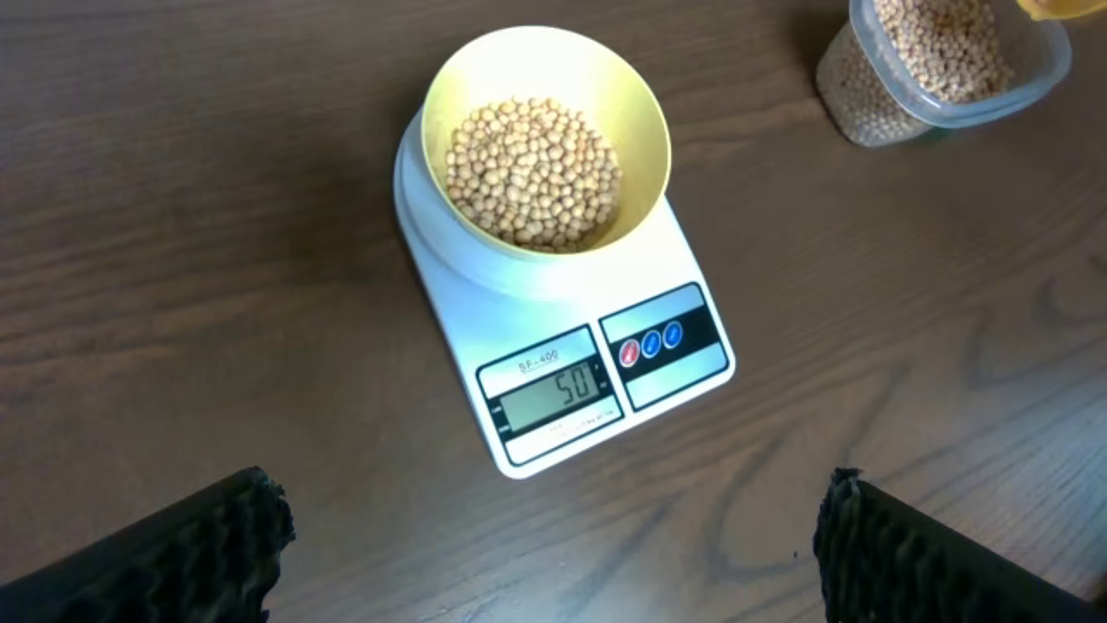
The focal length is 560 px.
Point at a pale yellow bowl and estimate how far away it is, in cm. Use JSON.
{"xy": [528, 61], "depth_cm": 28.7}
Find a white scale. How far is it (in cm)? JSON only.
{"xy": [590, 346], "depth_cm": 30.7}
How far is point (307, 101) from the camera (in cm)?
32.7
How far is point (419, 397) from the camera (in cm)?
30.1
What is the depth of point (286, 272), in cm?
30.1
